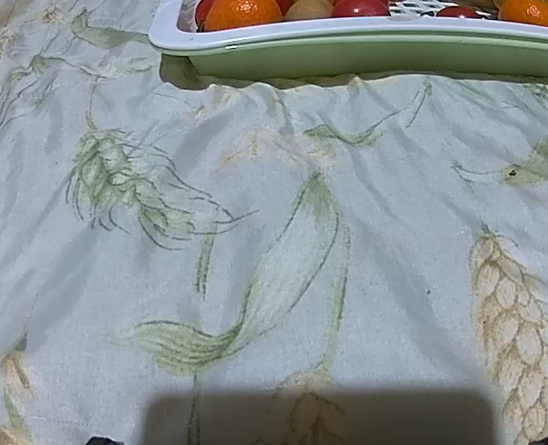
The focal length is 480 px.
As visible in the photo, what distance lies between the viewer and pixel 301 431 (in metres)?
0.10

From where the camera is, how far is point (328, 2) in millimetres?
233

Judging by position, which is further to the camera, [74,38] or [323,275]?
[74,38]

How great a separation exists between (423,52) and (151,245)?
15.7 centimetres

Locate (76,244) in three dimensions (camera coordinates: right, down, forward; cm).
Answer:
(-6.7, 0.5, 15.1)

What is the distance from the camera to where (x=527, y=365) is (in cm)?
10.7

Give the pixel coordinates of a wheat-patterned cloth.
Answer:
[332, 253]

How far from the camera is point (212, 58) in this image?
0.21m

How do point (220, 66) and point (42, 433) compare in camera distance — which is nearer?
point (42, 433)

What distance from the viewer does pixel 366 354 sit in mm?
113

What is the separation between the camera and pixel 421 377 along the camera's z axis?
10.7 cm

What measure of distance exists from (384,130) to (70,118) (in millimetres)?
145

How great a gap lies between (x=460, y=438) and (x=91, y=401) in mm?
92

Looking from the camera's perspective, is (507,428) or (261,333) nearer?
(507,428)

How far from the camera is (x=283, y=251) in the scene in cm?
14.0

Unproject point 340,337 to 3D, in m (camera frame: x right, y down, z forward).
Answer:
(0.017, 0.029, 0.117)

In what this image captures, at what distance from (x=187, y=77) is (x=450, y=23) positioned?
5.08 inches

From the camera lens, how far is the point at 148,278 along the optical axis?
0.14m
